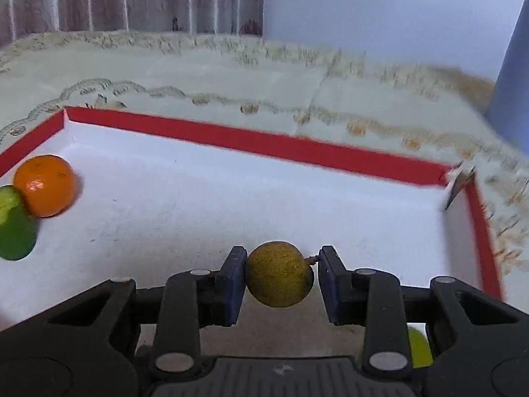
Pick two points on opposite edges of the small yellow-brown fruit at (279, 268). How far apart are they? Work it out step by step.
Real size ≈ 2.5 cm
Edges: (278, 308), (281, 241)
Apparent size = √((281 - 278)² + (308 - 241)²) = 67 px
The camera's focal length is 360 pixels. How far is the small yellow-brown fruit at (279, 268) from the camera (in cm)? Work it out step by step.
Depth = focal length × real size / apparent size = 360 × 2.5 / 67 = 13.4 cm
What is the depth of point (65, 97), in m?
0.363
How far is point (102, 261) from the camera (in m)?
0.183
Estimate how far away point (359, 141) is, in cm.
31.0
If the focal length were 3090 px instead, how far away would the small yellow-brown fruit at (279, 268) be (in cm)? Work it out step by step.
Depth = focal length × real size / apparent size = 3090 × 2.5 / 67 = 115.3 cm
